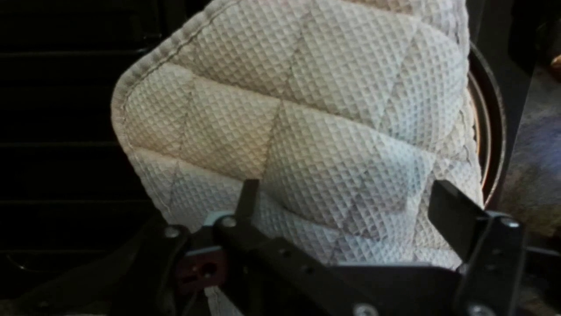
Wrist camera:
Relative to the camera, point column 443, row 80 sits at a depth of 14.9 centimetres.
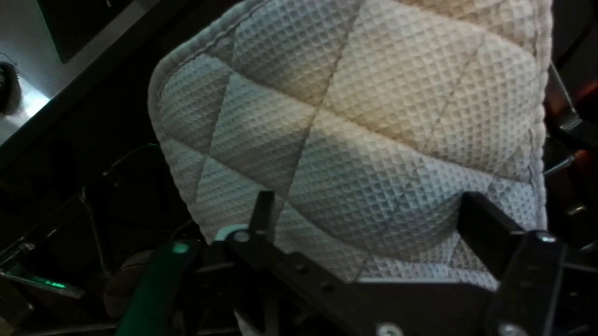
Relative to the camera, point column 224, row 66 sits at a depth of 16.8 centimetres.
